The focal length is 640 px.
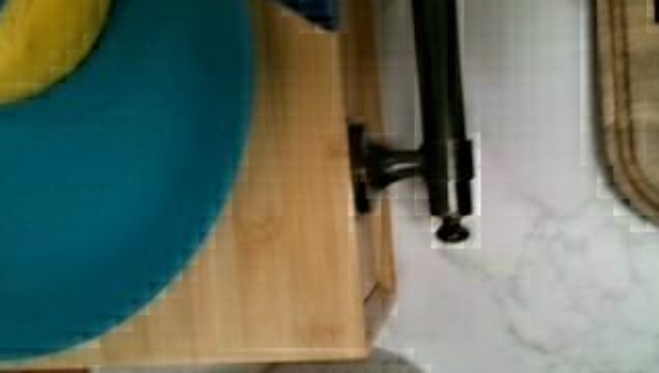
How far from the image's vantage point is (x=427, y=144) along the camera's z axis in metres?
0.299

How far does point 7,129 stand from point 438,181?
0.195m

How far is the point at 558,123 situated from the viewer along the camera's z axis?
1.209 ft

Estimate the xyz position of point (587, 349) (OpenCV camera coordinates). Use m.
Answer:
(0.153, 0.097, 0.372)

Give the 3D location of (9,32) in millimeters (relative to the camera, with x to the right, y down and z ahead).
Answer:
(-122, -59, 253)

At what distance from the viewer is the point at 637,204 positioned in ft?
1.130

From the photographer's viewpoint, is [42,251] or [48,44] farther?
[42,251]

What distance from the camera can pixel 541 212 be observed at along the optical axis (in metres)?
0.373

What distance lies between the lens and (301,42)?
0.876 feet

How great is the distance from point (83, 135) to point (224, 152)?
7.2 cm

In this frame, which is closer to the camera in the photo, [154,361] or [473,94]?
[154,361]

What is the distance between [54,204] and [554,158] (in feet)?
0.874

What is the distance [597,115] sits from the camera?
0.363 m

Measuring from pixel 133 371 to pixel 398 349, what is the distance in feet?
0.592

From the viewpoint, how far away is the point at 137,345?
288mm

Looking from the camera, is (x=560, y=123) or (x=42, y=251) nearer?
(x=42, y=251)

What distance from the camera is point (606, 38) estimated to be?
13.66 inches

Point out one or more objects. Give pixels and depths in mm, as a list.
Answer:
- long black bar handle (442, 75): 295 mm
